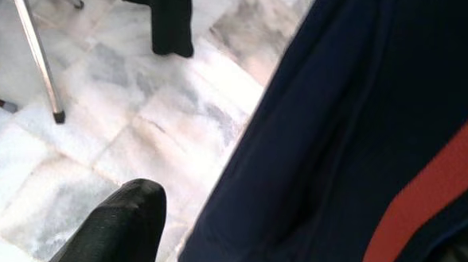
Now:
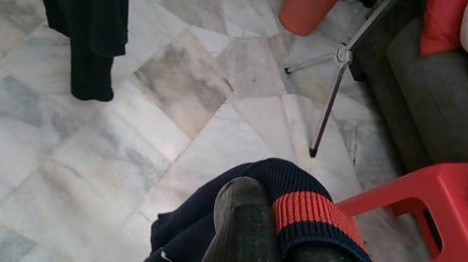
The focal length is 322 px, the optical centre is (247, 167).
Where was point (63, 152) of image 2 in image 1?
[148, 110]
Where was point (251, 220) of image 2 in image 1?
on the gripper
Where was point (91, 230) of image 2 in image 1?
[177, 182]
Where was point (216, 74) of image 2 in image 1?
[292, 23]
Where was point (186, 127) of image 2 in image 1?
[263, 80]
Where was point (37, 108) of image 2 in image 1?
[124, 70]
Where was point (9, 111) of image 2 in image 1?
[101, 74]
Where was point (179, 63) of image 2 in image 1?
[253, 15]
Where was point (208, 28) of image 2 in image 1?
out of view
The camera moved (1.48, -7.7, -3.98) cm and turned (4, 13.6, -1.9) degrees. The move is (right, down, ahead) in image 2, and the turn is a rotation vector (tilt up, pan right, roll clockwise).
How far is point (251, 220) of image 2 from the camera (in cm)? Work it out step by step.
In image 1: it moves with the camera, so can't triangulate
Depth ≈ 6.5 cm
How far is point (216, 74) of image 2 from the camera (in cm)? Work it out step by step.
In image 1: (292, 23)
Lens distortion: small
Corrected for the turn = (292, 23) rotated by (-4, -13.6, 1.9) degrees = (219, 50)
Shift in y = 50 - 74 = -24 px
Pixels from centre = 50 - 167 = -117 px
Depth = (focal length · move down - pixels from centre · move ahead) / shift = (322 · (-7.7) - (-117) · (-3.98)) / (-24) = (-2479.4 - 465.66) / (-24) = -2945.06 / (-24) = 122.7 cm
